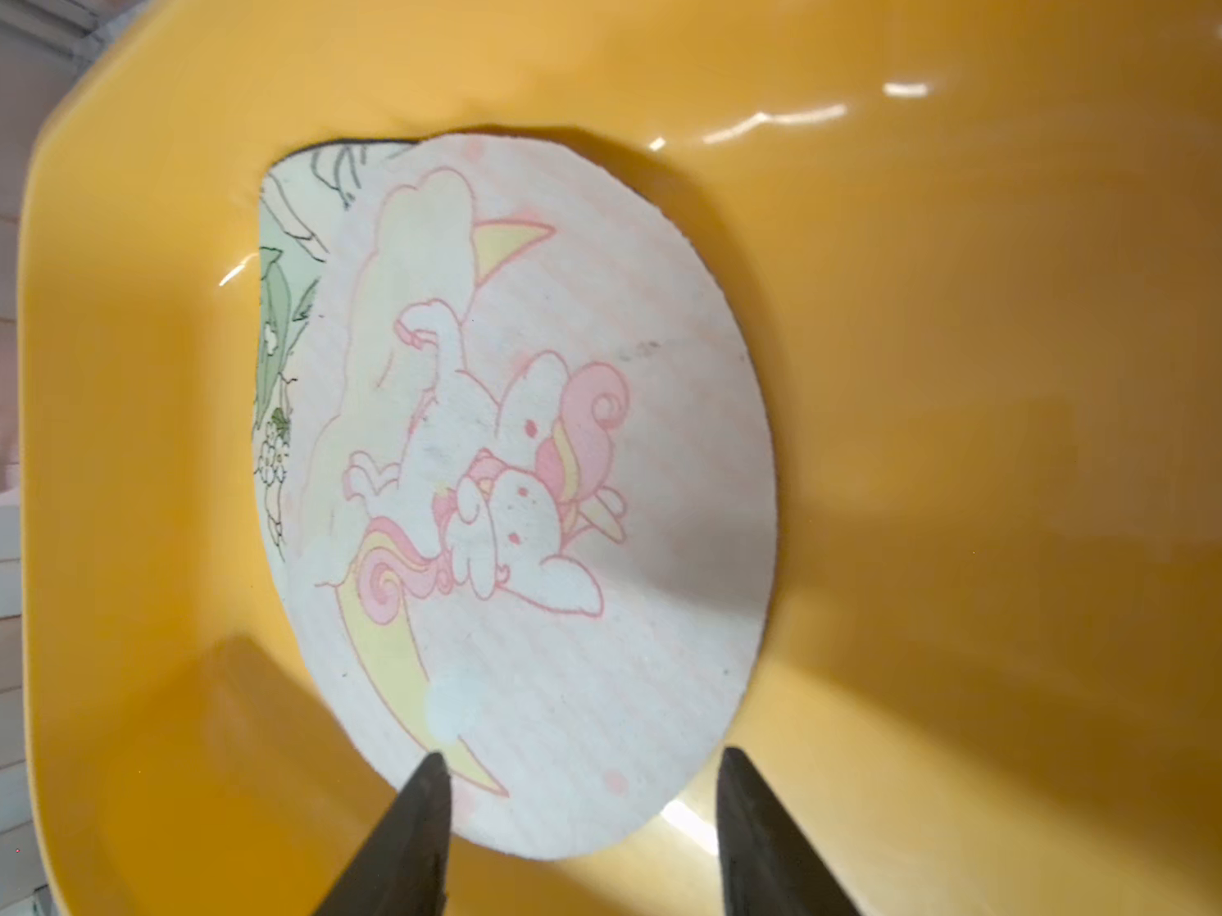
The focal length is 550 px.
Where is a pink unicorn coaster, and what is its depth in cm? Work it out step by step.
Location: (529, 543)
Edges: (510, 851), (544, 142)
Apparent size = √((544 − 510)² + (851 − 142)²) = 710 px
Actual size ≈ 17.0 cm
Depth = focal length × actual size ÷ apparent size = 550 × 17.0 ÷ 710 = 13.2 cm
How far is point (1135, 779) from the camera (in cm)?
8.2
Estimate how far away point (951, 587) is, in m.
0.094
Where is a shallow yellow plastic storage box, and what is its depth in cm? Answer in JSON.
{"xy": [1038, 215], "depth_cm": 8.6}
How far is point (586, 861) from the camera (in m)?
0.143
